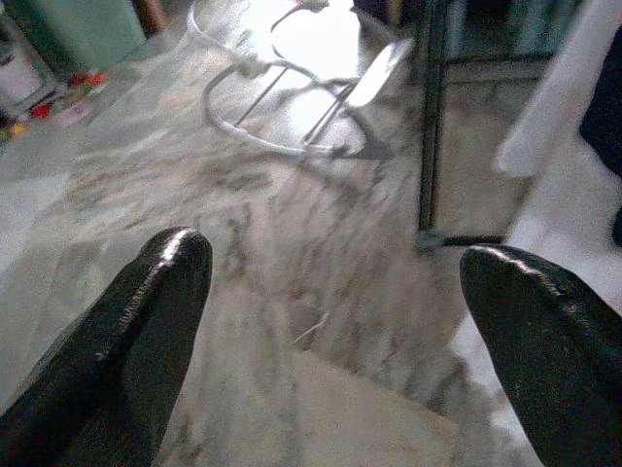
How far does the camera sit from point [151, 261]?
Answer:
It's 7.8 cm away.
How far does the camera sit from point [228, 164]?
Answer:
It's 121.5 cm away.
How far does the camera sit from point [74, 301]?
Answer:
It's 97.1 cm away.
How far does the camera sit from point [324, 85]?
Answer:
It's 100.8 cm away.
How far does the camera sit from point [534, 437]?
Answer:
It's 7.4 cm away.
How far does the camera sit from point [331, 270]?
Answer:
It's 92.5 cm away.
